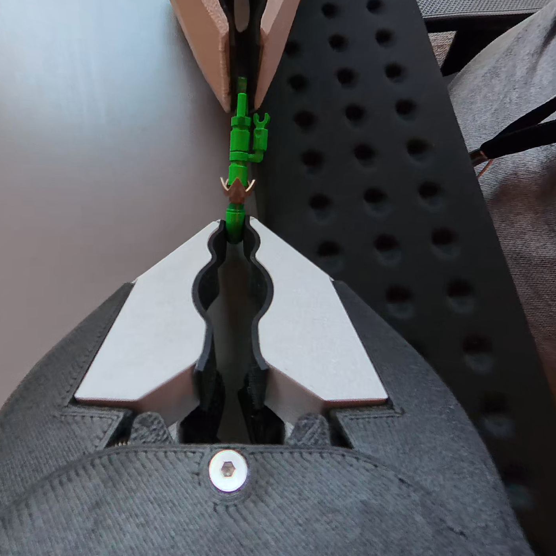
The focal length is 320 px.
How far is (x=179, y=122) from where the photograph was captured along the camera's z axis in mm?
160

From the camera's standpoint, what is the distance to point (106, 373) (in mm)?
67

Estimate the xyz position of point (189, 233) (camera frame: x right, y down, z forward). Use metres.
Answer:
(-0.045, -0.022, 0.150)

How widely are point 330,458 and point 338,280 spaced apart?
0.274 ft

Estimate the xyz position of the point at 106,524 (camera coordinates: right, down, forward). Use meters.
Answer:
(-0.025, 0.034, 0.045)

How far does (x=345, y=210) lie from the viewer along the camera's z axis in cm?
13.9

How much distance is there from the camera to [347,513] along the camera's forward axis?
0.051 metres

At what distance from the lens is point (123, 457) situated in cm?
5.2

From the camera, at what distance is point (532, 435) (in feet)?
0.432

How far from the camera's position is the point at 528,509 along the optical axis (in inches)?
4.99

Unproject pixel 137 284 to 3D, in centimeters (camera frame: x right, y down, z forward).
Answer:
(-4.2, 0.2, 9.0)

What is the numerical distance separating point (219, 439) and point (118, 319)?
0.081 m

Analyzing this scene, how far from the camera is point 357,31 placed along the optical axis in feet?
0.517

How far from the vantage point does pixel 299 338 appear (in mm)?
80

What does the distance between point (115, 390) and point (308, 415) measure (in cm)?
3.9

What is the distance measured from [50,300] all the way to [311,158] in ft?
0.451

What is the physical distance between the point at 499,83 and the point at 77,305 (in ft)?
0.897
